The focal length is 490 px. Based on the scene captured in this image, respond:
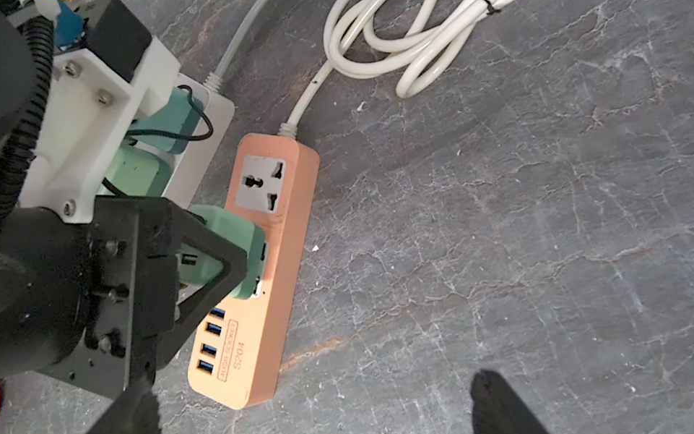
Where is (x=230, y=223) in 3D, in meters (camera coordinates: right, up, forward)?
(-0.071, -0.002, 0.289)

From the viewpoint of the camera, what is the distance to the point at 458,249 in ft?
0.969

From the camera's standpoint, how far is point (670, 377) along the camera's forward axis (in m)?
0.253

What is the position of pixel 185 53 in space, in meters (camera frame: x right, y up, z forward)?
(-0.142, 0.134, 0.401)

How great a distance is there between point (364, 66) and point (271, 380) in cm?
19.8

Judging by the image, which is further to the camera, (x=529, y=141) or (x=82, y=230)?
(x=529, y=141)

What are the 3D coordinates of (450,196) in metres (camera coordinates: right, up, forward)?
(0.061, 0.014, 0.301)

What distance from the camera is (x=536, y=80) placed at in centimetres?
28.9

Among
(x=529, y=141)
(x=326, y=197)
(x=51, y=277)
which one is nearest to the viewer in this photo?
(x=51, y=277)

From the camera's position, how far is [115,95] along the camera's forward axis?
0.679 feet

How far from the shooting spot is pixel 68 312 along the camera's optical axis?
182 millimetres

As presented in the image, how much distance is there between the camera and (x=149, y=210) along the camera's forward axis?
0.184 m

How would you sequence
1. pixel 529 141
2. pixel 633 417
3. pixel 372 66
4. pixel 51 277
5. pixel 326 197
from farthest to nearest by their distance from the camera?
pixel 326 197 → pixel 372 66 → pixel 529 141 → pixel 633 417 → pixel 51 277

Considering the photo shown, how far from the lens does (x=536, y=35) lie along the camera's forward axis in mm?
292

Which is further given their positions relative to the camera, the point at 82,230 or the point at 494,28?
the point at 494,28

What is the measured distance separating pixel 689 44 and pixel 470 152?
0.123m

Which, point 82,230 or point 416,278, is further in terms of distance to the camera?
point 416,278

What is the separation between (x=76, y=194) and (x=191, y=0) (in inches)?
10.97

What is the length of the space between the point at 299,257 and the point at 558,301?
15.4 cm

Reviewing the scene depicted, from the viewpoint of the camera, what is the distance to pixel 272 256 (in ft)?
1.016

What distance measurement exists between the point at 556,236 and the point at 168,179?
10.21 inches

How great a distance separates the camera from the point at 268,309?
12.07 inches

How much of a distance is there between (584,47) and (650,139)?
59 millimetres
